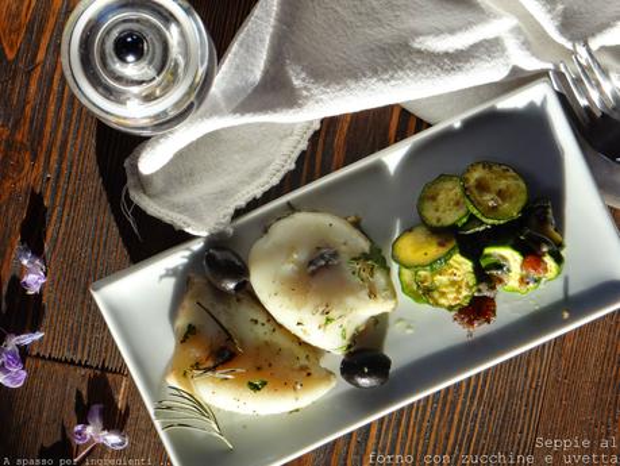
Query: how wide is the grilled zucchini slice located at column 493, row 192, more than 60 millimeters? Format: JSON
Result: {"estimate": false}
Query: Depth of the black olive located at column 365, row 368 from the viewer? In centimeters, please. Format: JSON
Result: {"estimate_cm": 47.2}
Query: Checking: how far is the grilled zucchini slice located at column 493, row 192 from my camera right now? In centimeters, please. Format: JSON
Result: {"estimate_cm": 47.0}
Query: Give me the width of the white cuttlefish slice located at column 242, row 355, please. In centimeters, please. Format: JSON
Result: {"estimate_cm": 4.9}
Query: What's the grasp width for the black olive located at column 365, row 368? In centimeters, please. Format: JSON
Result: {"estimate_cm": 1.7}
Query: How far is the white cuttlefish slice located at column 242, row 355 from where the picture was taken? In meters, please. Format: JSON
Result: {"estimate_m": 0.472}
